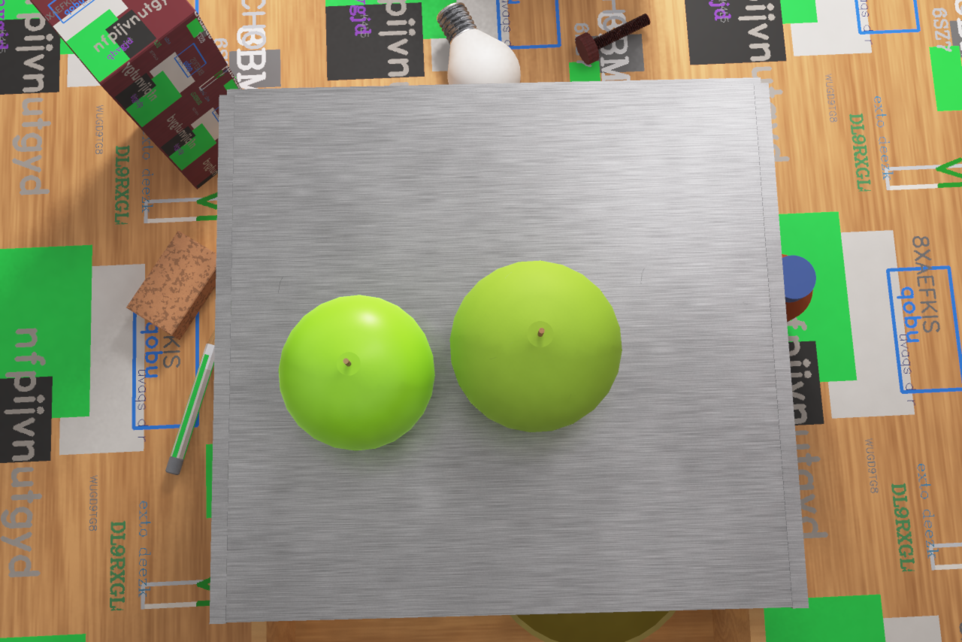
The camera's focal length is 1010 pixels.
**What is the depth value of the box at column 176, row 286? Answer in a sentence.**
The box at column 176, row 286 sits about 76.5cm away.

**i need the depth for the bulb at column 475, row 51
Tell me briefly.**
Close to 76.4cm.

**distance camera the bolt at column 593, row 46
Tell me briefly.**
Maybe 80.0cm.

